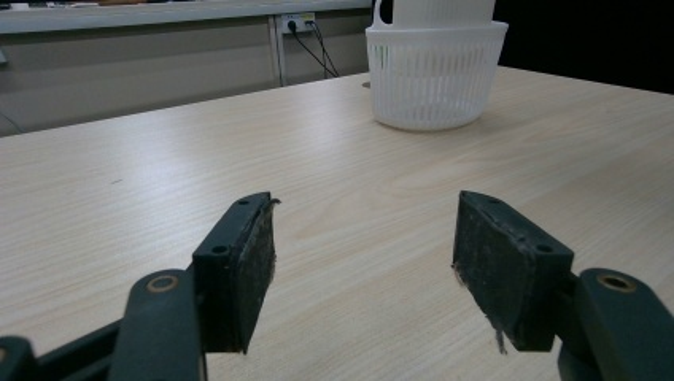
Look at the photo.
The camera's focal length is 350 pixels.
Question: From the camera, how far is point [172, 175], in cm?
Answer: 28.7 cm, roughly.

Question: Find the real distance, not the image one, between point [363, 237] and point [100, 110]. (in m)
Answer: The distance is about 1.555 m.

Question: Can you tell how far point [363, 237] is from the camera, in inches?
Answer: It's roughly 8.3 in from the lens.

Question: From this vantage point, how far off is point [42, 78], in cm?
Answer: 124.2 cm or so.

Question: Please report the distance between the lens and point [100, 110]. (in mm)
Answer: Looks like 1377 mm.

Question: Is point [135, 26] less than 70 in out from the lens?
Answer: yes

